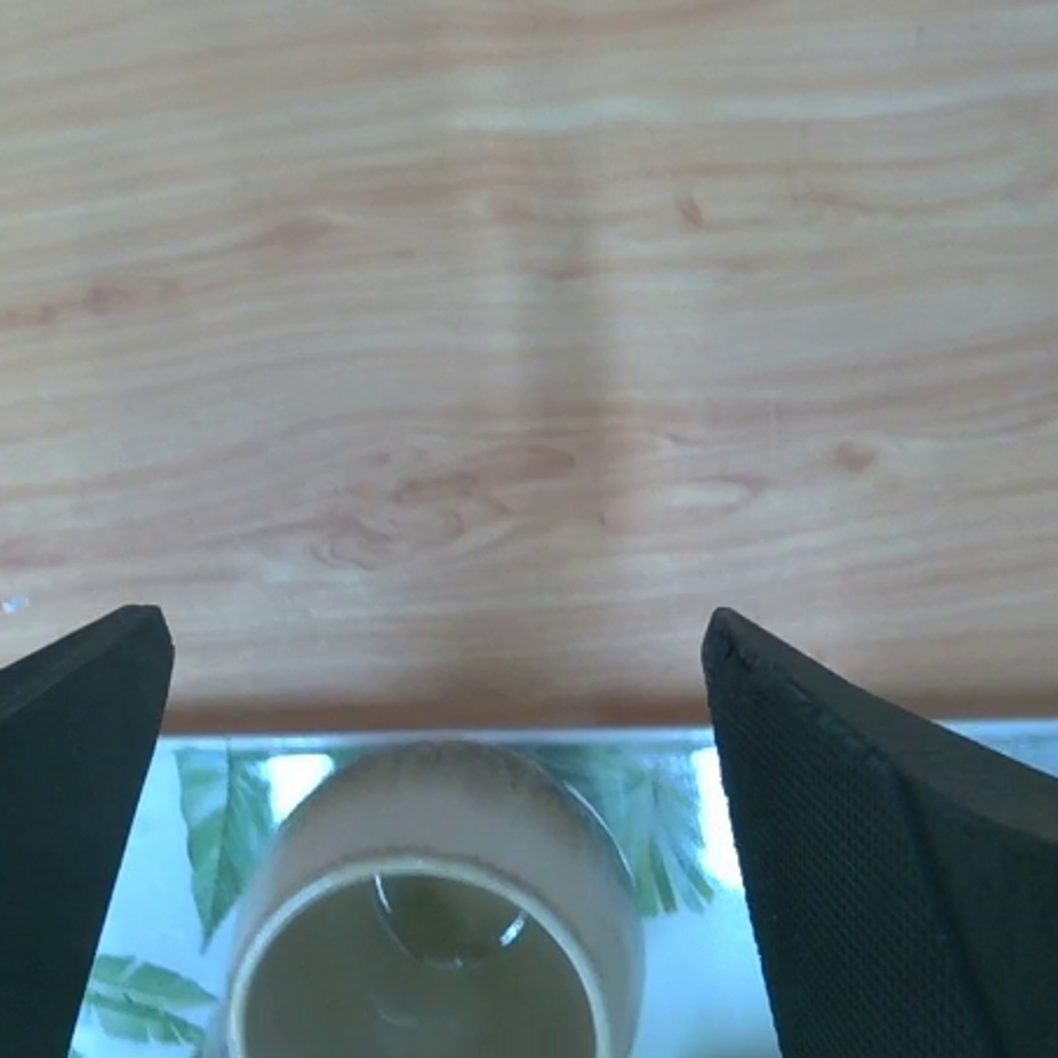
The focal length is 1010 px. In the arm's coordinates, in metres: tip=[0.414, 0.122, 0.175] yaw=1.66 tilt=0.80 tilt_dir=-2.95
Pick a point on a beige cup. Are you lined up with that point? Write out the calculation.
Beige cup: pixel (435, 942)
Going straight down, the gripper lands at: (502, 528)
Error right in the image ≈ -0.019 m
Error up in the image ≈ -0.123 m
Image right, in the arm's axes = (cos(yaw), sin(yaw)) = (cos(1.66), sin(1.66)) = (-0.089, 0.996)
Image up, in the arm's axes = (-sin(yaw), cos(yaw)) = (-0.996, -0.089)
Move = error right * image right + error up * image up = -0.019 * (-0.089, 0.996) + (-0.123) * (-0.996, -0.089) = (0.124, -0.008) m
Target = tip + move = (0.414, 0.122) + (0.124, -0.008) = (0.538, 0.114) m
Distance to move = sqrt(0.124^2 + (-0.008)^2) = 0.124 m
Lined up (within 0.02 m)? 0.124 >= 0.02, so no
